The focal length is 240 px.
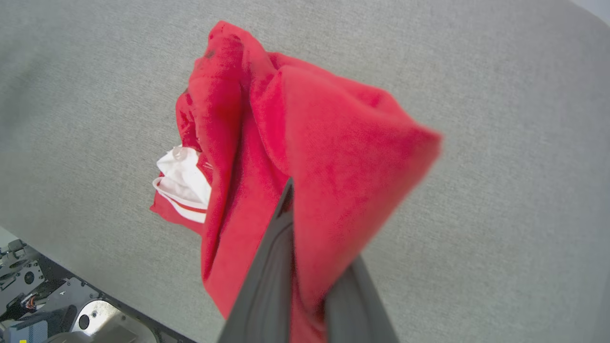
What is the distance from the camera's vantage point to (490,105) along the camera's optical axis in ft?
0.746

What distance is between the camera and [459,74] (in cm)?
23.4

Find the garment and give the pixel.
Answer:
(267, 157)

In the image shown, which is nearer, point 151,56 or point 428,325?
point 428,325

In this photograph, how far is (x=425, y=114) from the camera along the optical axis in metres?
0.226

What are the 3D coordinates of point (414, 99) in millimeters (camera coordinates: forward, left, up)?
(229, -110, 68)

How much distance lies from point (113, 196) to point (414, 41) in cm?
35.1

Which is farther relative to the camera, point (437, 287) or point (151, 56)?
point (151, 56)

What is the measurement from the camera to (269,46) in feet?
0.806

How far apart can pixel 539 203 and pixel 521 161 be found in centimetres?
4.3

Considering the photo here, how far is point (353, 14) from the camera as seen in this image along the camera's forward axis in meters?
0.251

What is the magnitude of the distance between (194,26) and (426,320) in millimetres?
375

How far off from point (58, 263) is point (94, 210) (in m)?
0.073

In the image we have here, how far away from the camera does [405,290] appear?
205 mm

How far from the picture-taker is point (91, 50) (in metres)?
0.258

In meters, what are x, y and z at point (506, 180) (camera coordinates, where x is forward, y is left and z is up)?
(0.215, -0.193, -0.012)

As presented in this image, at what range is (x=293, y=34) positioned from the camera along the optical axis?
0.810 feet

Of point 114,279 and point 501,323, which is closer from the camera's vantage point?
point 501,323
